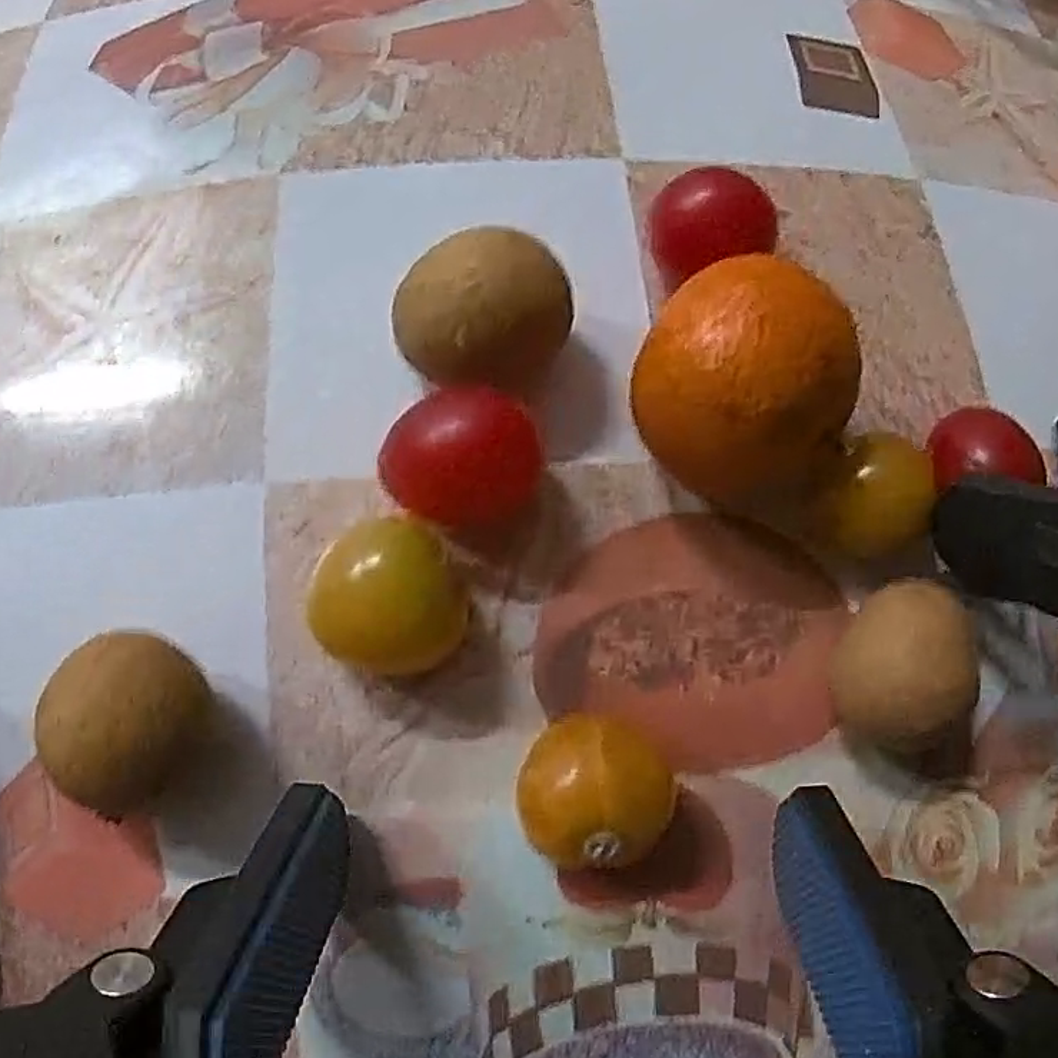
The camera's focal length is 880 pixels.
check: width of the red tomato at <463, 458> < 1cm? (yes/no)
=> no
check: width of the yellow tomato at <385, 586> < 0.96cm? (yes/no)
=> no
Using depth, how far is the yellow tomato at <385, 586> from the brown fruit at <115, 709>, in centimeters? Roughly is fine. Leave out the unit.
=> 4
